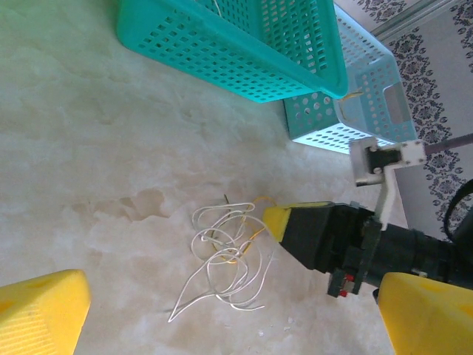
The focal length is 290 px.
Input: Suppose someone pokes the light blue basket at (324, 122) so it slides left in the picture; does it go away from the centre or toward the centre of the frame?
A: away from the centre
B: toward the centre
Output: B
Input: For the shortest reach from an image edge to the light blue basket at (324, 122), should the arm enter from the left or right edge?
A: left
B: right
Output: B
